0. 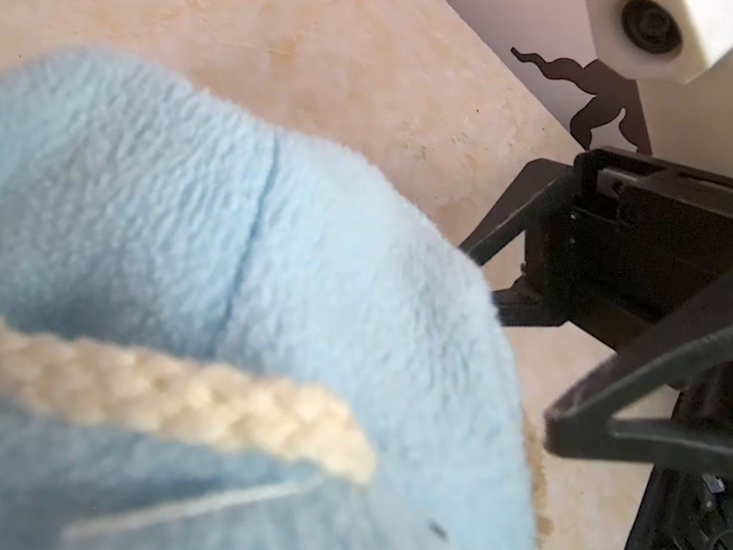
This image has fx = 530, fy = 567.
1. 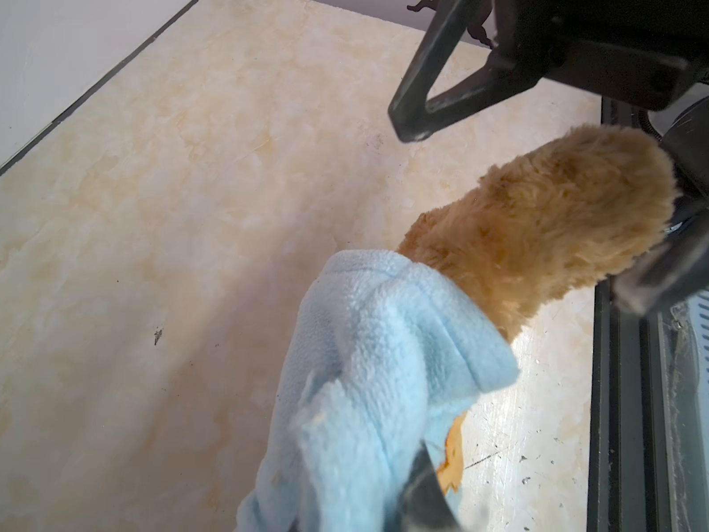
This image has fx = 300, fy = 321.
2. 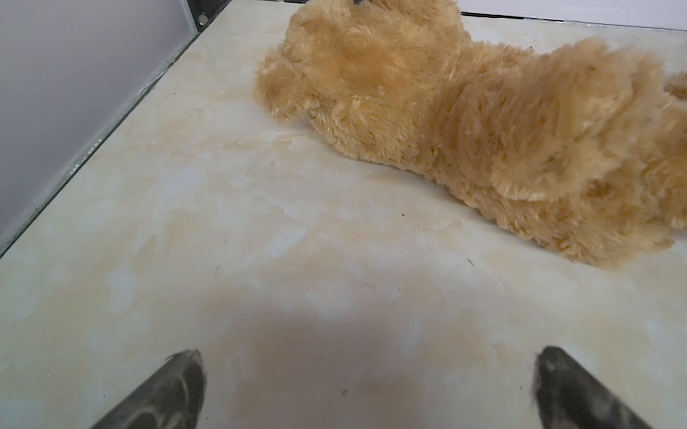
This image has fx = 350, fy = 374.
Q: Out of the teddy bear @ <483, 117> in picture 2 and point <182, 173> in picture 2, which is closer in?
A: The teddy bear @ <483, 117> in picture 2
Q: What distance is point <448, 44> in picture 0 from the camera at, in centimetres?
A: 63.3 centimeters
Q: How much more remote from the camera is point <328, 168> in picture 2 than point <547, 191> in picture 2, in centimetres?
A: 9.8 centimeters
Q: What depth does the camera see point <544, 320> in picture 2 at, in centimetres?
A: 17.7 centimeters
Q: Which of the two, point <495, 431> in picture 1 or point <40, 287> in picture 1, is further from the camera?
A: Point <40, 287> in picture 1
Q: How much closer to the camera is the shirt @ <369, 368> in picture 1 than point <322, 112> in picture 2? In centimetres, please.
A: 12.3 centimeters
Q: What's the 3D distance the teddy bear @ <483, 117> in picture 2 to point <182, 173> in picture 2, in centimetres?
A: 19.4 centimeters
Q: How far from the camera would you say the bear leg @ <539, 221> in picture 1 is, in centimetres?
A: 9.1 centimeters
